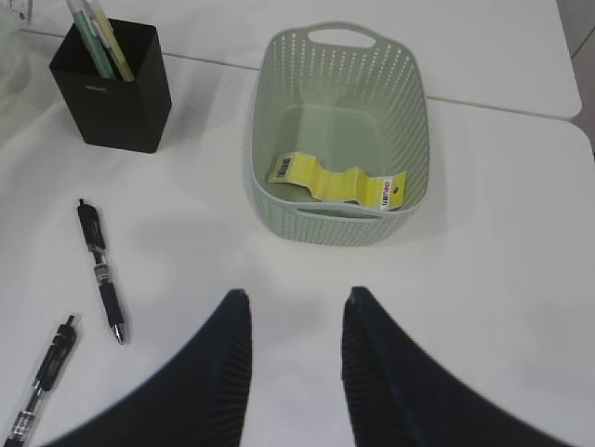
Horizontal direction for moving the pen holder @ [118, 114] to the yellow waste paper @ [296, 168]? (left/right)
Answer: right
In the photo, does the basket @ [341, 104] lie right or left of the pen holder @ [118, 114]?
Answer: right
